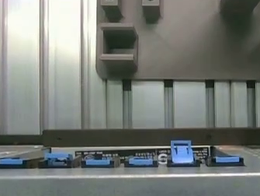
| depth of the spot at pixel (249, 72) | 0.285m |
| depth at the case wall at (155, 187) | 0.121m |
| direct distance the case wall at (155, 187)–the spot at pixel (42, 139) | 0.198m |
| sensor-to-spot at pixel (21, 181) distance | 0.127m |
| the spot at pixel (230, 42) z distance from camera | 0.289m |
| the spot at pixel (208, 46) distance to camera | 0.291m |
